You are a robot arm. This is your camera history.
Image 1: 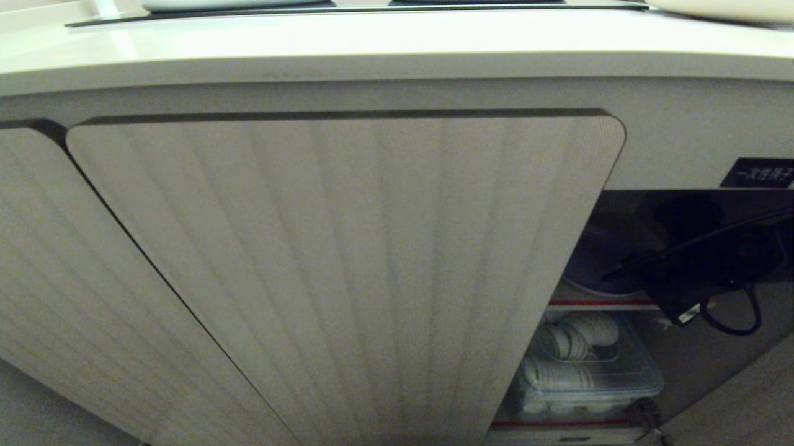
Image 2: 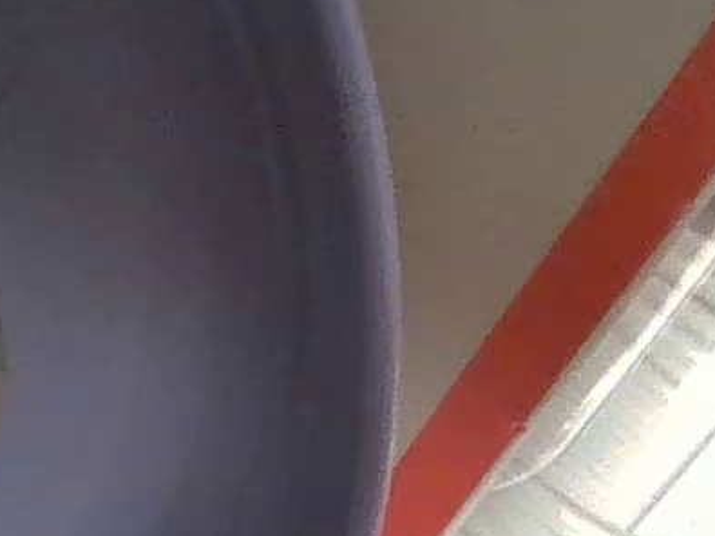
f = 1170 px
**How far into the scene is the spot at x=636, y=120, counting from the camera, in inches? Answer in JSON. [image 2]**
{"result_in": 4.6}

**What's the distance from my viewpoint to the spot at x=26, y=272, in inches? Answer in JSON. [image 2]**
{"result_in": 5.6}

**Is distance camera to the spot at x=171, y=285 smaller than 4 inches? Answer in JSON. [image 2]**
{"result": false}

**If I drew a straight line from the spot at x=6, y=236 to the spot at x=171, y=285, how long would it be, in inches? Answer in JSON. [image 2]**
{"result_in": 0.9}

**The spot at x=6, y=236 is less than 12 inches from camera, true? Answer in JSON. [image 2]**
{"result": true}

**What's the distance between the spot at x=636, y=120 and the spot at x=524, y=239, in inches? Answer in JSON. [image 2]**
{"result_in": 0.6}

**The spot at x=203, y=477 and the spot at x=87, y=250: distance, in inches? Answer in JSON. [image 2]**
{"result_in": 1.2}

